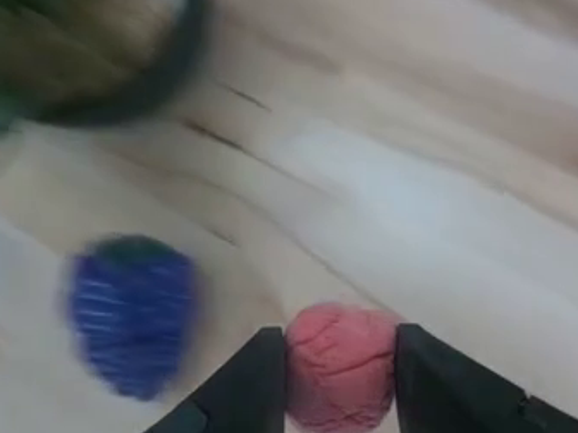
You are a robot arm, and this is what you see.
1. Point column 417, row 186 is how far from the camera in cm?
22.0
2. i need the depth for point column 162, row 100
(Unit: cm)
23.2
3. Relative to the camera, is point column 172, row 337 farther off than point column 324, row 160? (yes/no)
No.
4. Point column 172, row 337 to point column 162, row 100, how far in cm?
9.7
